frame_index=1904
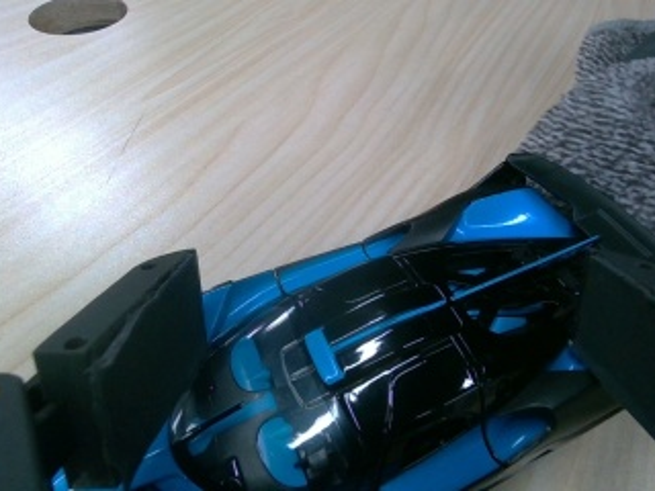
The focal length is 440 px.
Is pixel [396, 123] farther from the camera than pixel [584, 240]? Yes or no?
Yes
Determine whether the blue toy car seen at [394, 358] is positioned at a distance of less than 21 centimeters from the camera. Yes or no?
Yes
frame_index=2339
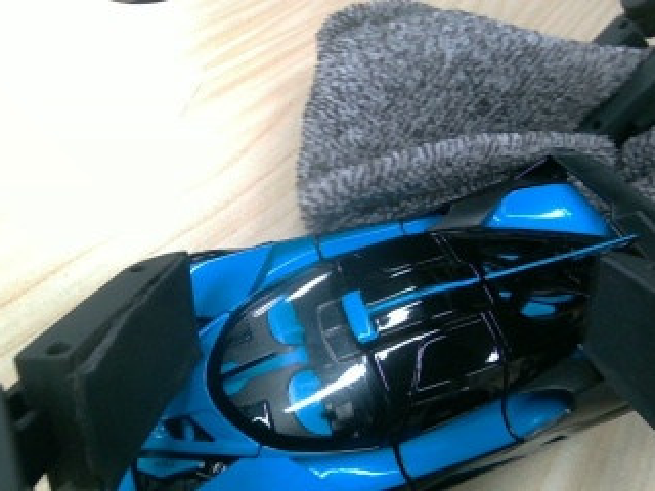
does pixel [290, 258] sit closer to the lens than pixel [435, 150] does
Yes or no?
Yes
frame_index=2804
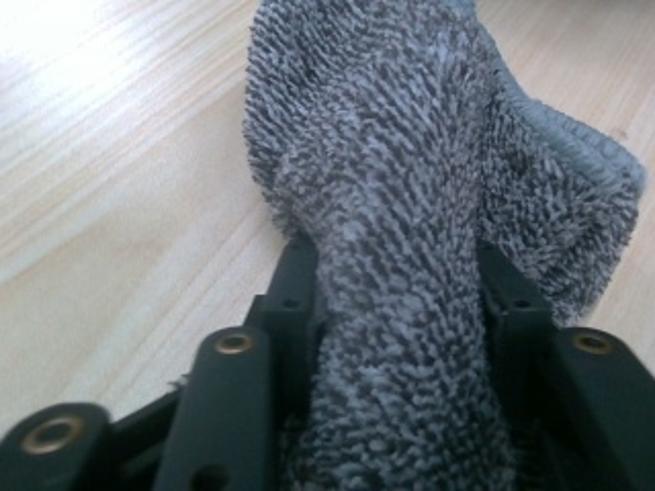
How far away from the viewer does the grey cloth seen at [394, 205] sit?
7.9 centimeters
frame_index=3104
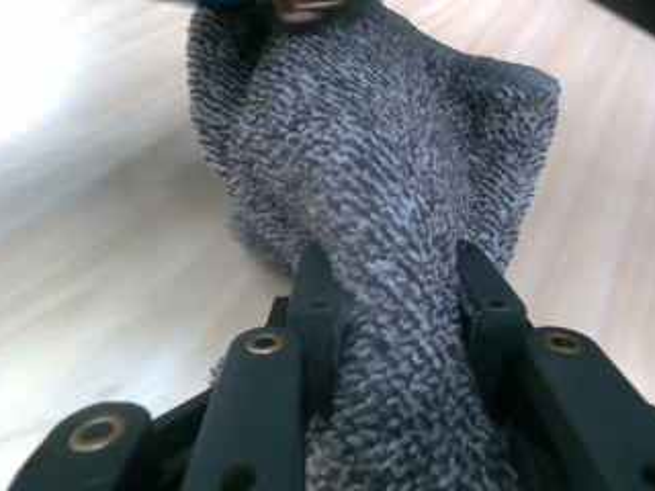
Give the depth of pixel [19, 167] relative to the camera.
15.6 centimeters
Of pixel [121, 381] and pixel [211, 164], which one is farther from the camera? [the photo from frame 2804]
Pixel [211, 164]
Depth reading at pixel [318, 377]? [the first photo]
8.7 centimeters
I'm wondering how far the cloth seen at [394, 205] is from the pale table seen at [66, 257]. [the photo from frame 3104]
11.4 centimeters
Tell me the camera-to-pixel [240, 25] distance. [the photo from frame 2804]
16.5 centimeters
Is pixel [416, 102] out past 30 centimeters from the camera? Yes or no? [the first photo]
No
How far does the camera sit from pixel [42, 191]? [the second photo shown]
15.6 centimeters
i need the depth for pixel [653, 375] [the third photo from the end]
6.7 centimeters
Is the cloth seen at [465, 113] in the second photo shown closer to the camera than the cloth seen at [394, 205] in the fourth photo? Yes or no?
No
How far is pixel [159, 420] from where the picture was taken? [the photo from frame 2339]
7.5 centimeters
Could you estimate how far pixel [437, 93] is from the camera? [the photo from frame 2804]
8.5 centimeters
